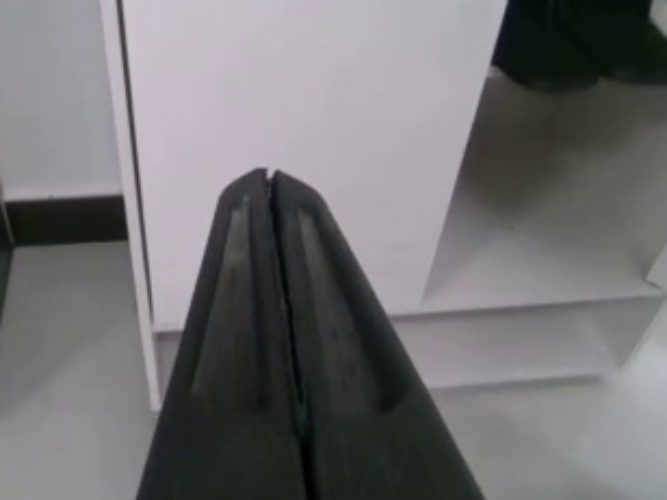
[INFO] depth margin the spot at (626,178) over the spot at (590,35): 16.3 centimetres
[INFO] depth margin the spot at (53,226) over the spot at (211,33): 41.2 centimetres
[INFO] depth reading for the spot at (44,44): 69.2 centimetres
[INFO] the spot at (473,299) camera range: 69.6 centimetres
